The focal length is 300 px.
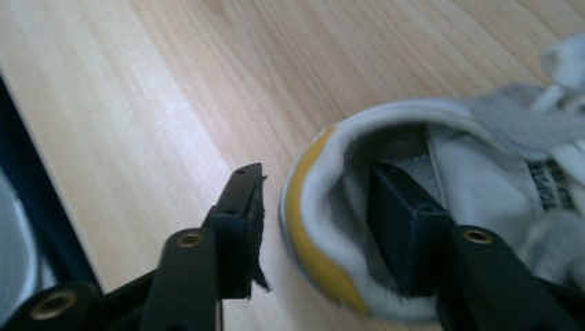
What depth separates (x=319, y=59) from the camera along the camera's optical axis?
14.5cm

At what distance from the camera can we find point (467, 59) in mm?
135

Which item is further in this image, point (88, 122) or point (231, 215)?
point (88, 122)

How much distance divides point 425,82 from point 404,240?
0.09m

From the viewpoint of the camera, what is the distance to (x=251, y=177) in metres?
0.09

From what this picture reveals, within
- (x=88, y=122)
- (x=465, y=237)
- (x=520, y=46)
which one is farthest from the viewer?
(x=88, y=122)

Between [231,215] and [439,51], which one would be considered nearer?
[231,215]

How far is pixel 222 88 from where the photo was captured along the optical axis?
0.15 m

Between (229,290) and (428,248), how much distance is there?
4.9 cm

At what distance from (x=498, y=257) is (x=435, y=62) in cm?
10.4

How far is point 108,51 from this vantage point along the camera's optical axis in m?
0.16

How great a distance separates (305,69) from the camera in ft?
0.48

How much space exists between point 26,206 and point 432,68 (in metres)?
0.21

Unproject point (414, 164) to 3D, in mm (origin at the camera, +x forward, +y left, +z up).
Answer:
(99, -40, 0)

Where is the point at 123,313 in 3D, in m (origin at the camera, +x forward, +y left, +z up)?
(0.059, 0.033, -0.030)

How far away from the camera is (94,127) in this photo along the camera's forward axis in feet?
0.52

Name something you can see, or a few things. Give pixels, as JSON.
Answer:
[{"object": "white shoe", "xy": [484, 178]}]

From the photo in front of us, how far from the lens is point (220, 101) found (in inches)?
5.86
